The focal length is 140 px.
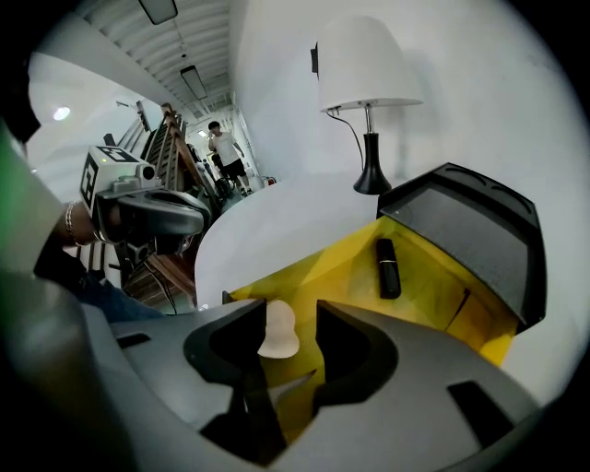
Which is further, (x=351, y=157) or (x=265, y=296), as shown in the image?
(x=351, y=157)

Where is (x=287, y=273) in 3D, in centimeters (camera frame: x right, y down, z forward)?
(-0.7, 4.5, 15.2)

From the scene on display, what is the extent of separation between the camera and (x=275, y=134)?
44.70 inches

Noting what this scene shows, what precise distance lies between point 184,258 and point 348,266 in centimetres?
144.5

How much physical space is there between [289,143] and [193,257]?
1.44 meters

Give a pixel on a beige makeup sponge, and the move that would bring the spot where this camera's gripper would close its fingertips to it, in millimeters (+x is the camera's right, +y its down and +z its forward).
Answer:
(278, 336), offset (-9, 57, 21)

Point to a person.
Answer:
(221, 143)

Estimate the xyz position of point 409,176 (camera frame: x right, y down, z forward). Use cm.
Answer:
(32.7, -16.0, 30.5)

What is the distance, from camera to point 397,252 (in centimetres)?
16.4

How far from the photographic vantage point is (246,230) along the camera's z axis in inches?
12.77

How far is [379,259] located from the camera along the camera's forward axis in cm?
15.3

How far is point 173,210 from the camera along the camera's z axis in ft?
0.36

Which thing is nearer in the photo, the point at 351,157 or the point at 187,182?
the point at 351,157

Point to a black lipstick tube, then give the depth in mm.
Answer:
[387, 267], 135 mm

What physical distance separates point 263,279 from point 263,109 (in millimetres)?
1622

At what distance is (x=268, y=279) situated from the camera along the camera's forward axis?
0.484 feet

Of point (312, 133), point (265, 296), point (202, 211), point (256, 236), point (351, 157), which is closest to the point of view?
point (202, 211)

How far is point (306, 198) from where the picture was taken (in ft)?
1.23

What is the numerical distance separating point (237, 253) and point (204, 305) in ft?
0.37

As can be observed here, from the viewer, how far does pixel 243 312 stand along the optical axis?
0.235ft
